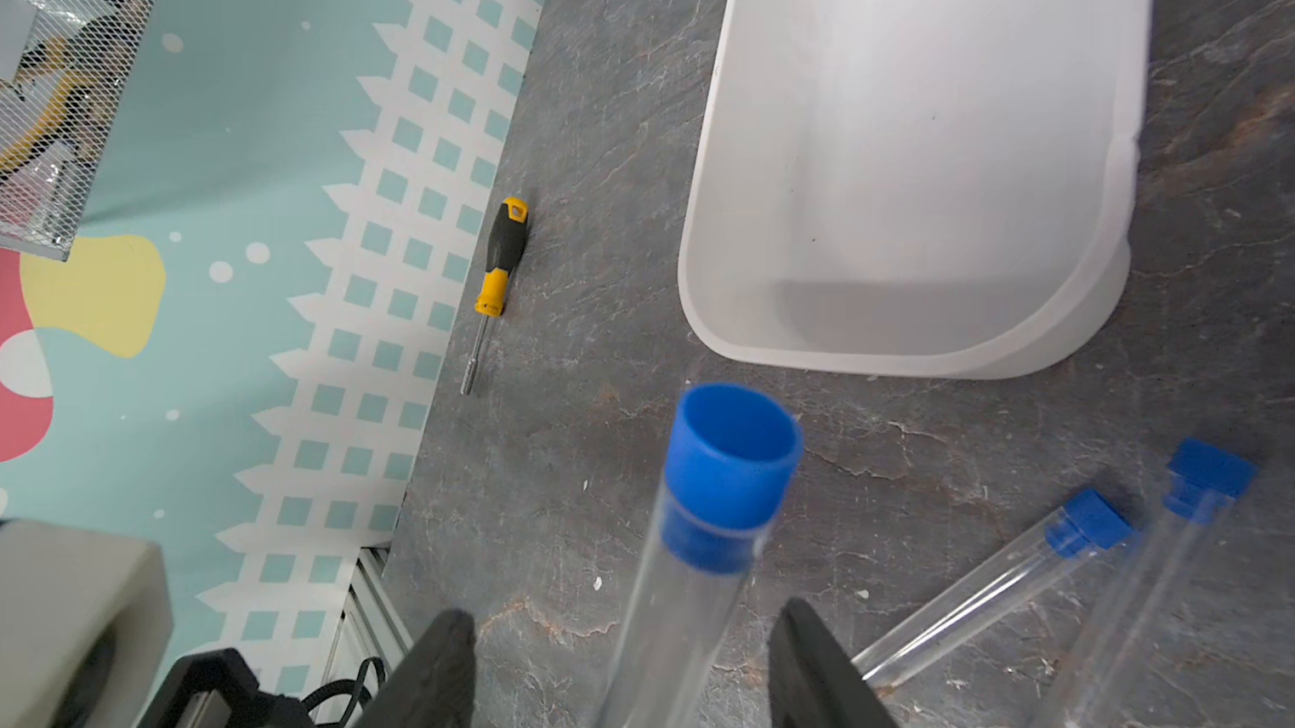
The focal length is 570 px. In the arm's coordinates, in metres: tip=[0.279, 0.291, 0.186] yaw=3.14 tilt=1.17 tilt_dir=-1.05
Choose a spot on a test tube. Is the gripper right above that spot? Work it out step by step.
Test tube: pixel (1100, 668)
Spot straight below the gripper: (1006, 646)
Offset right in the image ≈ 0.025 m
Offset up in the image ≈ -0.006 m
Image right, in the arm's axes = (cos(yaw), sin(yaw)) = (cos(3.14), sin(3.14)) = (-1.000, 0.002)
Image up, in the arm's axes = (-sin(yaw), cos(yaw)) = (-0.002, -1.000)
Move = offset right * image right + offset up * image up = 0.025 * (-1.000, 0.002) + (-0.006) * (-0.002, -1.000) = (-0.025, 0.006) m
Target = tip + move = (0.279, 0.291) + (-0.025, 0.006) = (0.254, 0.297) m
Length of the move = sqrt((-0.025)^2 + 0.006^2) = 0.026 m
Lined up (within 0.02 m)? 0.026 >= 0.02, so no
